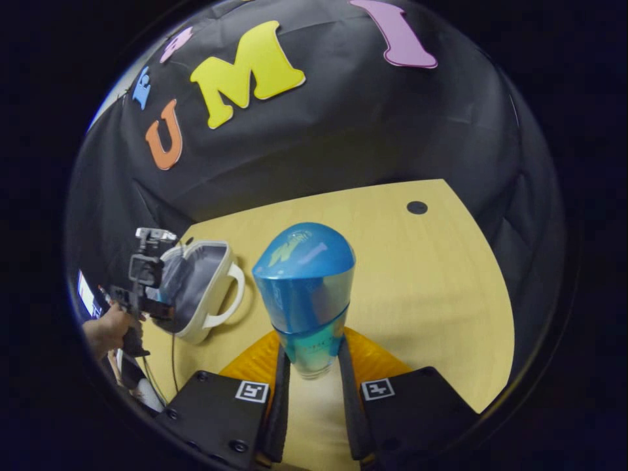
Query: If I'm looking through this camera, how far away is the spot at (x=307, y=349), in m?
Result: 0.093
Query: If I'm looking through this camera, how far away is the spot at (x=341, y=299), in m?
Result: 0.084
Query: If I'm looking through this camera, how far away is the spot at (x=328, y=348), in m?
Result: 0.099
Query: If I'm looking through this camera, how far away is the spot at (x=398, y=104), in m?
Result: 0.452
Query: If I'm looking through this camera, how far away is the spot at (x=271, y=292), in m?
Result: 0.074
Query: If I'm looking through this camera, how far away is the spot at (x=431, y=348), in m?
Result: 0.229
